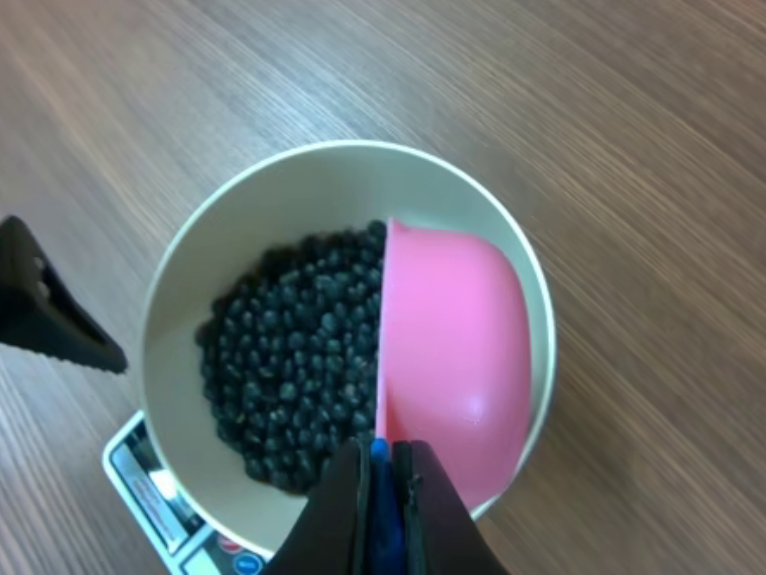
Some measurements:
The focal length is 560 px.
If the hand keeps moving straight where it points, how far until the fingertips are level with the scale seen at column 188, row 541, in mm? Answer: 132
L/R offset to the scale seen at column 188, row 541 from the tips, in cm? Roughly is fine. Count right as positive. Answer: -10
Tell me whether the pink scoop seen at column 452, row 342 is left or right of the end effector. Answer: right
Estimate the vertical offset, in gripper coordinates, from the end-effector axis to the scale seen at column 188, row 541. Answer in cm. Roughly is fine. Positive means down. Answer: 18
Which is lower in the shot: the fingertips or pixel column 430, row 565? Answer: pixel column 430, row 565
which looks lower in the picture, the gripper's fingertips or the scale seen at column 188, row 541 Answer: the scale seen at column 188, row 541
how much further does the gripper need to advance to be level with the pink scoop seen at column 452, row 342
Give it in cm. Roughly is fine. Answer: 3
